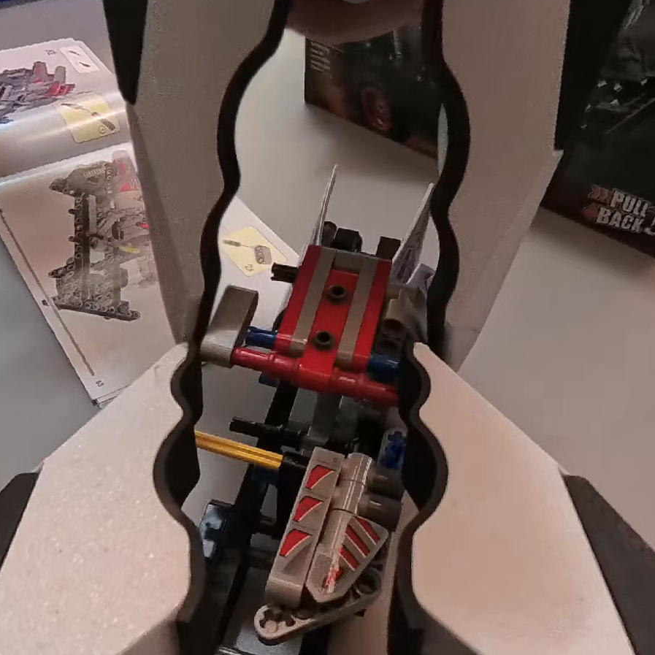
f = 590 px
### Estimate the camera's range to the surface at (551, 585).
a: 7.2 cm
b: 13.4 cm
a

### how much farther is the surface at (74, 152) compared to the surface at (98, 564)
a: 30.0 cm
b: 108.3 cm
c: 57.0 cm
d: 15.8 cm
a

### What depth does the camera see the surface at (148, 82) at?
a: 12.8 cm
b: 2.1 cm
c: 7.0 cm
d: 3.8 cm
a

### Can you tell how much farther the camera is from the surface at (582, 310) than from the surface at (307, 292)?
a: 5.5 cm
b: 8.8 cm
c: 3.4 cm
d: 14.1 cm
d

### What's the depth to the surface at (604, 466)?
a: 16.0 cm
b: 23.3 cm
b

### dist the surface at (604, 466) to the surface at (74, 152)?
a: 48.9 cm
b: 34.0 cm
c: 70.3 cm
b

